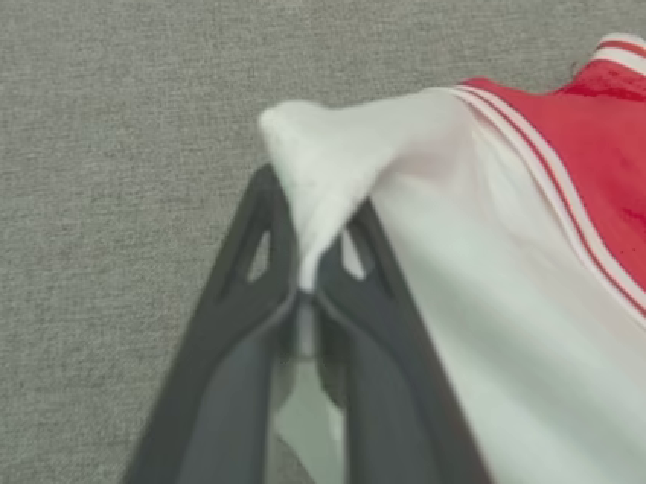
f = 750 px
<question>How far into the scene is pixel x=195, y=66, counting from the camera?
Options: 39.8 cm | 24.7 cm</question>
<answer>24.7 cm</answer>
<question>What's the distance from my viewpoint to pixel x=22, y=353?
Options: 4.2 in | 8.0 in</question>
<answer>8.0 in</answer>
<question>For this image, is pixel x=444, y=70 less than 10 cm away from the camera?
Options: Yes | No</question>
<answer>No</answer>
